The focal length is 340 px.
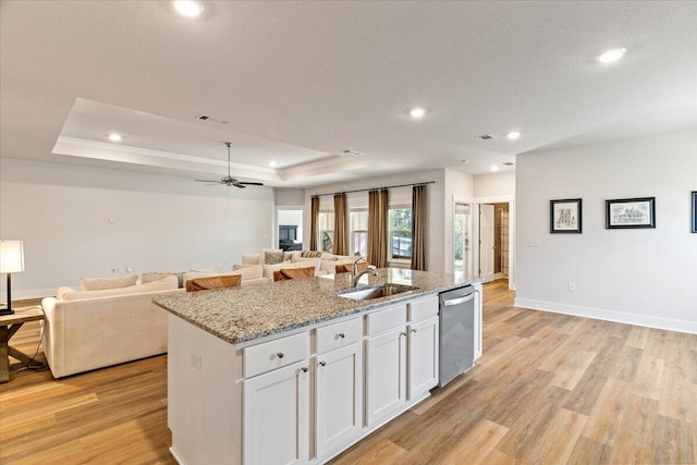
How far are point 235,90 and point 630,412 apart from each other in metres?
4.14

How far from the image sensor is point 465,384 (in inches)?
117

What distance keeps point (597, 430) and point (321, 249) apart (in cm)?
776

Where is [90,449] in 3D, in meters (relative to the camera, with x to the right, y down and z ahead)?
(-1.59, 1.34, 2.07)

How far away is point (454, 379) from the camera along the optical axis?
10.1 feet

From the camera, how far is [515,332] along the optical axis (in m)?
4.39

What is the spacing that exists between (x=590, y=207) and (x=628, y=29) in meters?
3.64

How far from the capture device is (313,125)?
4109 millimetres

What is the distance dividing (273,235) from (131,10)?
8203 mm

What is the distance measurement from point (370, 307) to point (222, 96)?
96.5 inches

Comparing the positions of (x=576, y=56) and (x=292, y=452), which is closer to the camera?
(x=292, y=452)

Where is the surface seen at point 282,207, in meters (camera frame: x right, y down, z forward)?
(-1.96, -0.74, 9.98)

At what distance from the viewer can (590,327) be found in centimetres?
461

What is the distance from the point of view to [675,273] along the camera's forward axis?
4.42 metres

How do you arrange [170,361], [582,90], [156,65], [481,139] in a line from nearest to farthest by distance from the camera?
1. [170,361]
2. [156,65]
3. [582,90]
4. [481,139]

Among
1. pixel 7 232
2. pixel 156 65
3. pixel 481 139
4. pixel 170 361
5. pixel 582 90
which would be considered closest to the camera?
pixel 170 361

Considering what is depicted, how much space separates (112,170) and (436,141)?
21.5 feet

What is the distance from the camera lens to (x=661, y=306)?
4.53 metres

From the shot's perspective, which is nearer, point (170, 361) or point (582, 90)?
point (170, 361)

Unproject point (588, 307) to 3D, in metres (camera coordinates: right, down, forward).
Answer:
(3.65, 1.14, 5.11)

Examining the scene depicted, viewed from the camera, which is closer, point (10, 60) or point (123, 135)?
point (10, 60)

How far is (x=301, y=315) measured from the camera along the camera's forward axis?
1.87m

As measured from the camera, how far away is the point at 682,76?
2787mm
